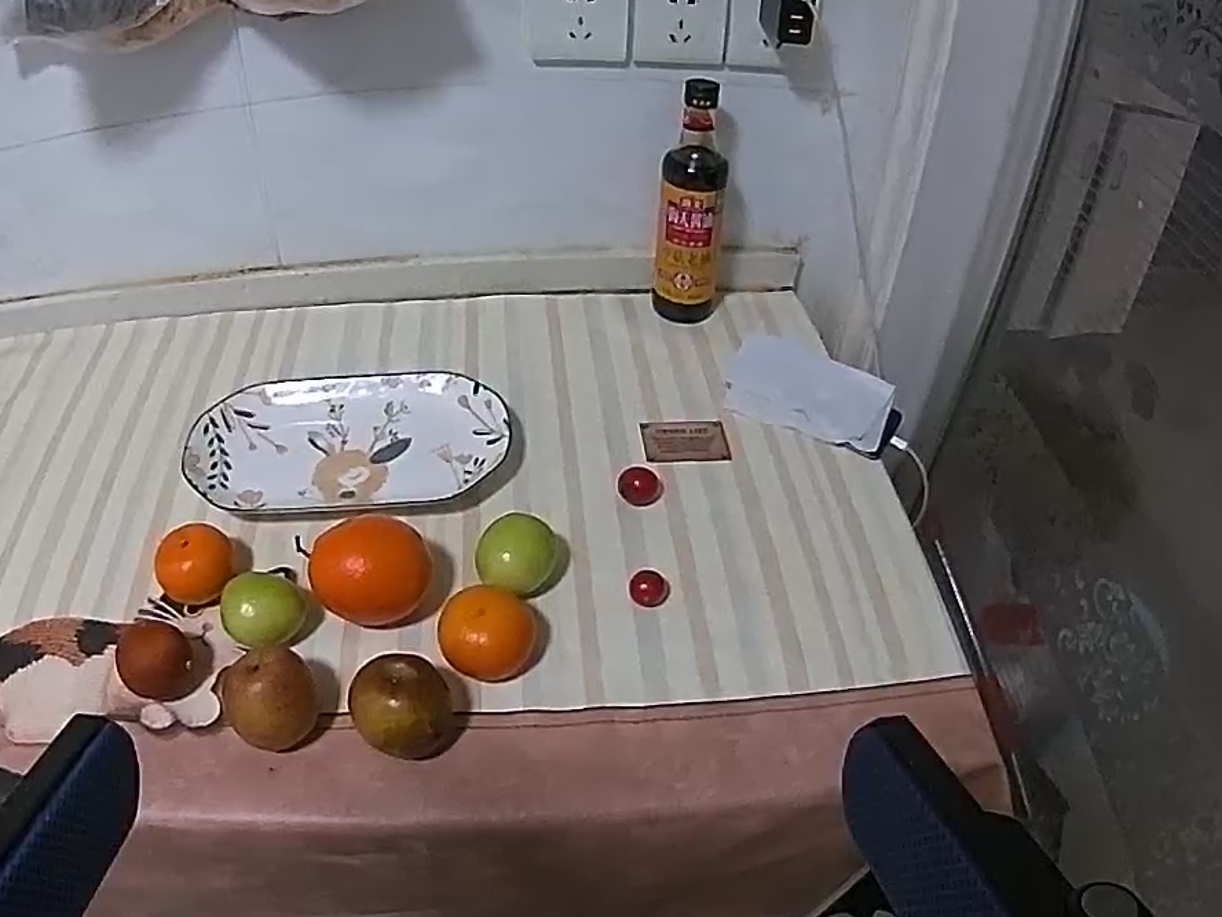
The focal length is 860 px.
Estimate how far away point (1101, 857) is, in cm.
51.6
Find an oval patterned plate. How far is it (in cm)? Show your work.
Location: (339, 441)
Edge pixels: (182, 455), (510, 433)
Size in the image = √((510 − 182)² + (455 − 433)²) = 329 px
Physical size ≈ 27.8 cm
Distance = focal length × physical size ÷ size in the image = 860 × 27.8 ÷ 329 = 72.7 cm
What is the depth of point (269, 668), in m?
0.51
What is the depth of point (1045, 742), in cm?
61.9
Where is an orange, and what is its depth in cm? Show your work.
Location: (369, 565)
Edge pixels: (307, 570), (431, 570)
Size in the image = 431 − 307 = 124 px
Physical size ≈ 8.5 cm
Distance = focal length × physical size ÷ size in the image = 860 × 8.5 ÷ 124 = 59.0 cm
